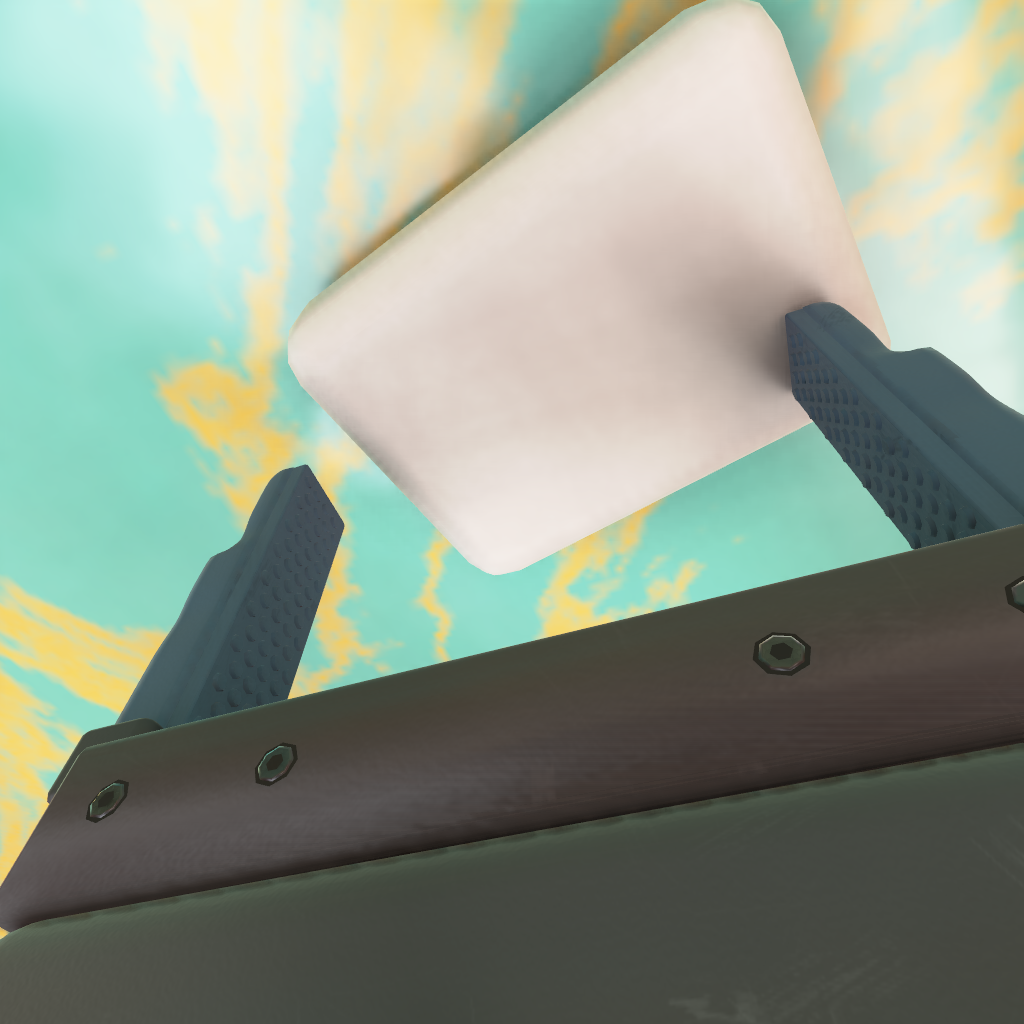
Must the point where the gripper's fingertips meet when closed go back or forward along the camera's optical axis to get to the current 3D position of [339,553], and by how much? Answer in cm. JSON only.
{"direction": "forward", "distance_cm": 6.4}

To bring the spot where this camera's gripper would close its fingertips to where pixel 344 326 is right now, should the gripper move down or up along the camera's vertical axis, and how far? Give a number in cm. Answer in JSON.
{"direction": "up", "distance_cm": 2.1}

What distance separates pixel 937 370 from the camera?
0.102 meters

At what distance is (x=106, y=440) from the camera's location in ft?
0.624

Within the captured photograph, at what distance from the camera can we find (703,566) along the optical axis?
0.713 feet

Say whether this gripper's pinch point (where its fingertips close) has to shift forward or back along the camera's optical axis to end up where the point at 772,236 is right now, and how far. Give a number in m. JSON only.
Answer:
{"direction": "back", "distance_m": 0.024}

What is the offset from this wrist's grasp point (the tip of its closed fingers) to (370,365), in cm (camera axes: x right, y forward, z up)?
(-3.8, -0.8, 1.3)

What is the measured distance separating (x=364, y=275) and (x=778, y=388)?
9.4cm

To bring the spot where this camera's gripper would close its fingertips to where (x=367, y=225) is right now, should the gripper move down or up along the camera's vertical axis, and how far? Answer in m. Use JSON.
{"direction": "up", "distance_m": 0.049}

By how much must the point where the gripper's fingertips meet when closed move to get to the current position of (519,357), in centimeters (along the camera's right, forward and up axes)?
(-0.5, -0.9, 1.5)

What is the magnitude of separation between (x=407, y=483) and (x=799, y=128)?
110 millimetres

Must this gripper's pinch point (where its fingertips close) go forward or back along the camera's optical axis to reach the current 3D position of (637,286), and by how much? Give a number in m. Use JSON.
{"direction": "back", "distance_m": 0.018}

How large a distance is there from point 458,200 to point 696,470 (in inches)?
3.23

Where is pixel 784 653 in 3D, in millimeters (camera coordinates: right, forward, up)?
(24, 57, -12)

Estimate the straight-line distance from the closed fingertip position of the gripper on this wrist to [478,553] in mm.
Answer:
43

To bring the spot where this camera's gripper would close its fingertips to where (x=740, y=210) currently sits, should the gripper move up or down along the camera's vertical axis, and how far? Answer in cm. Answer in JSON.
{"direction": "up", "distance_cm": 3.8}

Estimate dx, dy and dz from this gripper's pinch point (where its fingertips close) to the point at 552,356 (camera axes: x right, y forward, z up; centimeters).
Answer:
(0.2, -0.9, 1.5)

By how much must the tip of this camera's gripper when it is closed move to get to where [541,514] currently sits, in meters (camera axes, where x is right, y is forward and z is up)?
(0.001, 0.016, -0.020)

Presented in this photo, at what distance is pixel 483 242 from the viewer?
12.9 centimetres

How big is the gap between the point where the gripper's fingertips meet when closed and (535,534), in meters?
0.032
